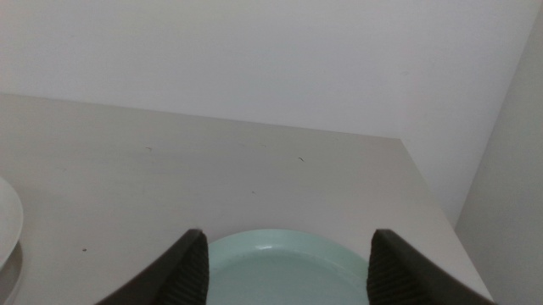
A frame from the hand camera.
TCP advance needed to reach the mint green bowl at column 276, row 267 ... 0.187 m.
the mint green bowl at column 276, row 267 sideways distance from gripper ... Left 0.003 m.
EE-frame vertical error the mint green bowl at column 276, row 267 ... Down 0.146 m.
